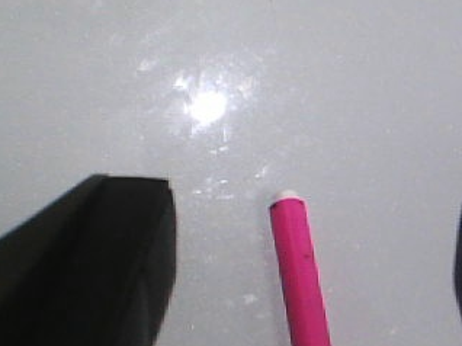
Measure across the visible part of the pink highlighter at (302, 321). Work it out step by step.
Real size ≈ 1.5 cm
Endpoints: (289, 324), (326, 318)
Apparent size = √((326 − 289)² + (324 − 318)²) = 37 px
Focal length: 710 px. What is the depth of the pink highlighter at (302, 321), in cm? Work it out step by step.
Distance = focal length × real size ÷ apparent size = 710 × 1.5 ÷ 37 = 28.8 cm
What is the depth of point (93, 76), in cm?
35.5
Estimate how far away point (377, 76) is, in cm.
35.6
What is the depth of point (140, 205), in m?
0.105
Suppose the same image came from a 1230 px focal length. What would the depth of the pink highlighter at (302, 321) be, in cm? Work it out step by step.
Distance = focal length × real size ÷ apparent size = 1230 × 1.5 ÷ 37 = 49.9 cm
